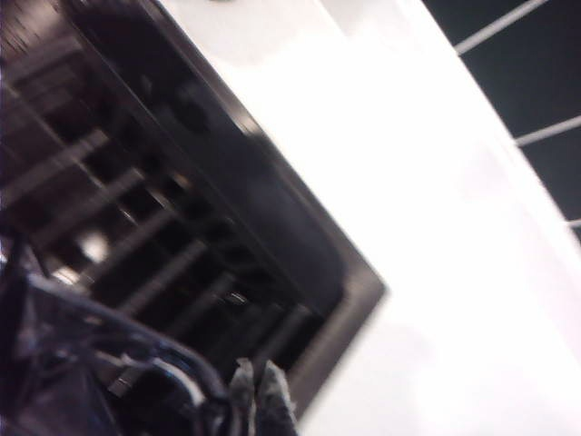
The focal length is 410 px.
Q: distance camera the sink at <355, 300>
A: Roughly 258 millimeters from the viewpoint.
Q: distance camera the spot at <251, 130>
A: Roughly 241 millimeters from the viewpoint.
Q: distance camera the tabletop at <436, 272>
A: Roughly 312 millimeters from the viewpoint.
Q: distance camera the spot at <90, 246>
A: Roughly 243 millimeters from the viewpoint.
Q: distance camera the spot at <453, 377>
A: Roughly 302 millimeters from the viewpoint.
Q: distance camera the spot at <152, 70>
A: Roughly 215 millimeters from the viewpoint.
